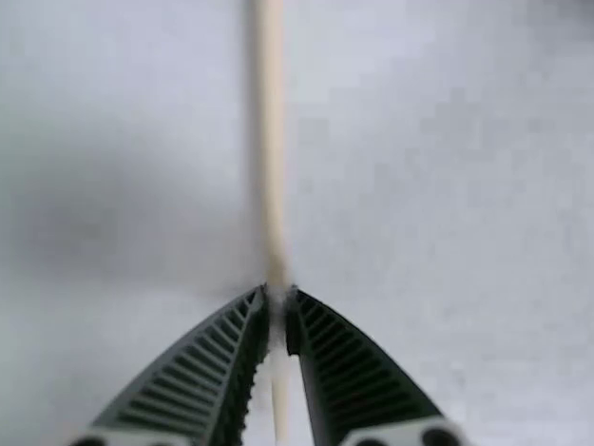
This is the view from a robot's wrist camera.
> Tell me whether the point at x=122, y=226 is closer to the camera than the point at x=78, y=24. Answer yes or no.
no
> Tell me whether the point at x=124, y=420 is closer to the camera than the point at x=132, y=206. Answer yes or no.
yes
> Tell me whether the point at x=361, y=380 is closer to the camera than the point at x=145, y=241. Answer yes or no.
yes
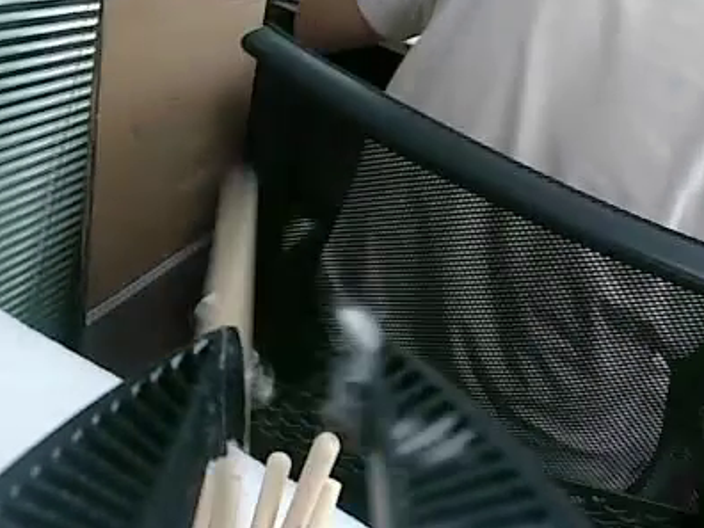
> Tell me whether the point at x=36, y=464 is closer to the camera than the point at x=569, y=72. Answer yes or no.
yes
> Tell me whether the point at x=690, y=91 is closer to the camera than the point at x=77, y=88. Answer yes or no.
yes
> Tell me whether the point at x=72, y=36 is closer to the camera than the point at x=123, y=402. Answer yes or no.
no
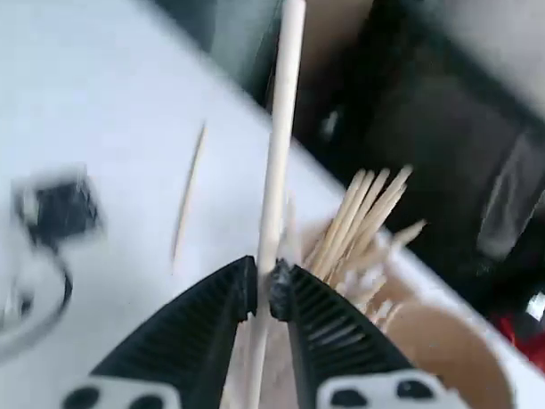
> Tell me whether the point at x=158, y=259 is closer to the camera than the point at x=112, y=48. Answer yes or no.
yes
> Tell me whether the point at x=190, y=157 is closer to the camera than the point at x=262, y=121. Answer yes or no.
yes
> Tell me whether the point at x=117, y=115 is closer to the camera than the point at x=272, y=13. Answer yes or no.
yes
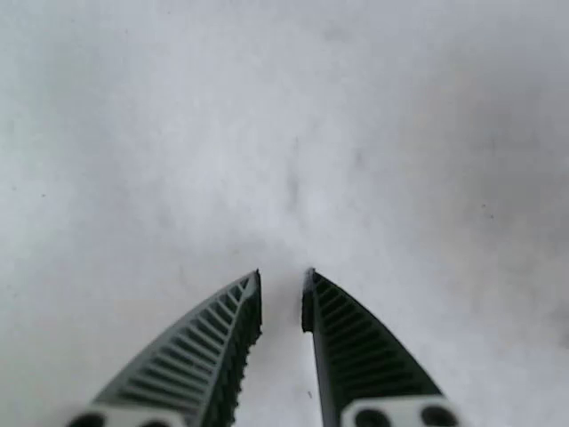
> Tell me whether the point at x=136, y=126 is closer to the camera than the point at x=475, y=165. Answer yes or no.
no
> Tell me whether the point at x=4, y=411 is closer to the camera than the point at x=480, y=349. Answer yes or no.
no
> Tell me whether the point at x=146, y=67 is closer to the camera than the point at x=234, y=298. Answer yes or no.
no
